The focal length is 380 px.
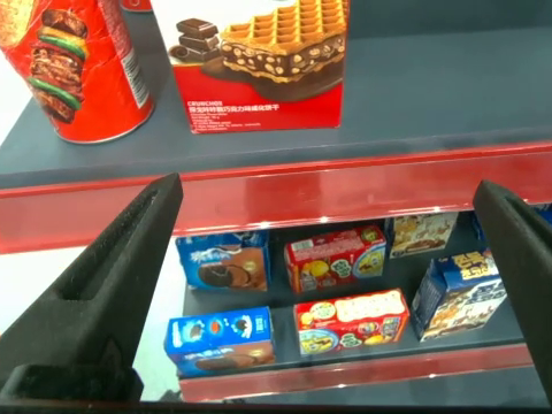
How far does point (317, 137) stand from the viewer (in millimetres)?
239

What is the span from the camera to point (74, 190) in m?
0.238

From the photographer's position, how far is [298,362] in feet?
1.757

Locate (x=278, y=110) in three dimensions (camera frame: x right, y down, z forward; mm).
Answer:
(2, -60, 237)

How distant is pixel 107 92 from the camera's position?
23.8 centimetres

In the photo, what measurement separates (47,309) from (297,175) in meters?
0.168

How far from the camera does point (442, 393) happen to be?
1.828 feet

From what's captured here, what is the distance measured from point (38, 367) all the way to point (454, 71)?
0.304 meters

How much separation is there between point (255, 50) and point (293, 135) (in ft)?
0.190

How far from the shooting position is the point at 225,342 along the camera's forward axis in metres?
0.491

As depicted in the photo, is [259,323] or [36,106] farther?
[259,323]

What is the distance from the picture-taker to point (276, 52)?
0.679 feet

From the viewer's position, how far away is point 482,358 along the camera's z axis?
538mm

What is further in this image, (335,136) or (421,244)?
(421,244)

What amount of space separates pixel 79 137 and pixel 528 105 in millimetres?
299

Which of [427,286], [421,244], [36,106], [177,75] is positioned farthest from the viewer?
[421,244]

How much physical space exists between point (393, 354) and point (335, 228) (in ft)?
0.671

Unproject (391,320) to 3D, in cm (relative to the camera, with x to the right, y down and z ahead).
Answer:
(15.6, 15.3, 49.9)

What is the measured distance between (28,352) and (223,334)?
449mm

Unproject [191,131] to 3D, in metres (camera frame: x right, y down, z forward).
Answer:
(-0.055, -0.050, 0.254)

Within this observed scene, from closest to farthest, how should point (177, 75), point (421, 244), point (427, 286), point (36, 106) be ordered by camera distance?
point (177, 75)
point (36, 106)
point (427, 286)
point (421, 244)

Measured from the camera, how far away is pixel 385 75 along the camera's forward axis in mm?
281

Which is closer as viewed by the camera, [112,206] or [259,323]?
[112,206]
